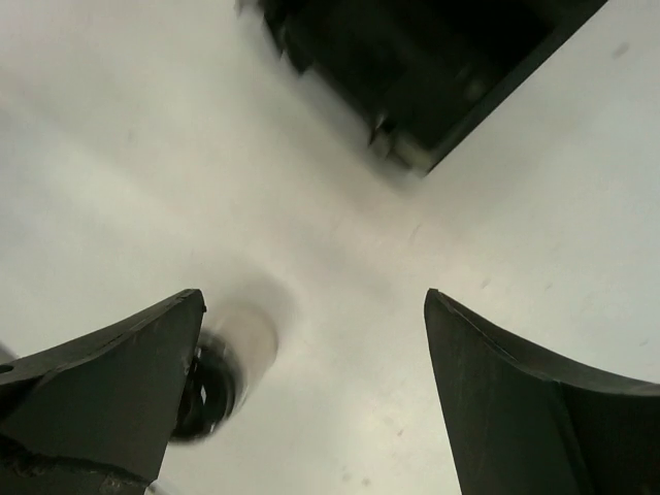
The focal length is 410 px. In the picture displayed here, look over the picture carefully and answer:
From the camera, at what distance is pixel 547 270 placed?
30.1 centimetres

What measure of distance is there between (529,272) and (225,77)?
275 millimetres

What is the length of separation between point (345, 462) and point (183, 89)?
1.047 ft

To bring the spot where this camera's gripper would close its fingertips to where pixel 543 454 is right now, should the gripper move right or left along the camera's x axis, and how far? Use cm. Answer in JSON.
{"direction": "right", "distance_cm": 4.3}

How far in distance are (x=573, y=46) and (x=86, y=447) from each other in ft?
1.198

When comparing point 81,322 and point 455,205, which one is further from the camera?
point 81,322

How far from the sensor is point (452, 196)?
0.994 ft

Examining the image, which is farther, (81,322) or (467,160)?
(81,322)

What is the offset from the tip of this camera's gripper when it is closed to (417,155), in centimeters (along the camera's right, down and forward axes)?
(5.5, -7.2, 7.8)

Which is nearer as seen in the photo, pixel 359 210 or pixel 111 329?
pixel 111 329

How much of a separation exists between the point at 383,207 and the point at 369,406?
15.4cm

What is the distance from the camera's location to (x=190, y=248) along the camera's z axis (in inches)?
12.50

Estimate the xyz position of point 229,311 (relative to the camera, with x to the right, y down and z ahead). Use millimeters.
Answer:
(-79, 46, 318)

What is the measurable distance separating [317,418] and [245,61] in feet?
0.927

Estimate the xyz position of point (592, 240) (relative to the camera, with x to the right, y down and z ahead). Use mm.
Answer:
(195, -10, 298)

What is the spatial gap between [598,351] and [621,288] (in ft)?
0.164

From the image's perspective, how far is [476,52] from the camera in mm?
292

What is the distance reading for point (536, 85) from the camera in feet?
0.970

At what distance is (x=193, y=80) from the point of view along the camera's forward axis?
31.2cm

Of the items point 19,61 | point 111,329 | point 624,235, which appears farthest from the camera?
point 19,61

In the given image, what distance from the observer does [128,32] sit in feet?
1.028

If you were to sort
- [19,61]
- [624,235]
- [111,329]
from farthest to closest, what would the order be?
[19,61] → [624,235] → [111,329]

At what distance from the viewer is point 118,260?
0.322m

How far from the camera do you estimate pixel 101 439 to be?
0.274 feet

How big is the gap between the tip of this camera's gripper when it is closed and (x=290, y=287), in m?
0.166

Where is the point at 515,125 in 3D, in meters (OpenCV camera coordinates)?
(0.137, -0.095, 0.298)

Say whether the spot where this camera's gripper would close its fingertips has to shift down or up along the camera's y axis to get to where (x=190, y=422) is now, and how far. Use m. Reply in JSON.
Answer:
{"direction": "down", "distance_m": 0.067}
